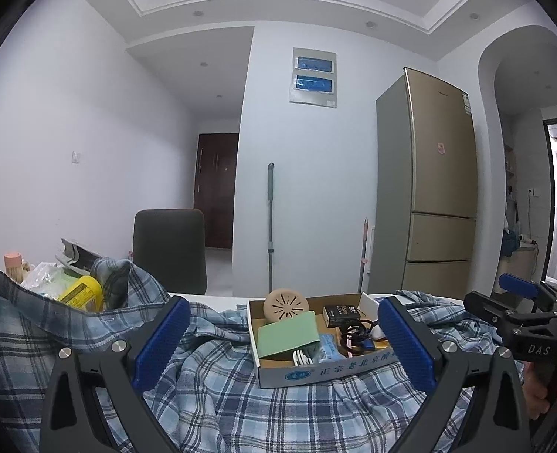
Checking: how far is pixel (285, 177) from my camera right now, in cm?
144 centimeters.
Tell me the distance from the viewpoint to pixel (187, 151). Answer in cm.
356 centimeters.
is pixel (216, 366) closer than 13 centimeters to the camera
No.
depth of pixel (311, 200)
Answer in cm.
146 centimeters.
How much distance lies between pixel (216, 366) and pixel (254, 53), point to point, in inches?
72 inches.
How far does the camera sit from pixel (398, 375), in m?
0.23 meters.
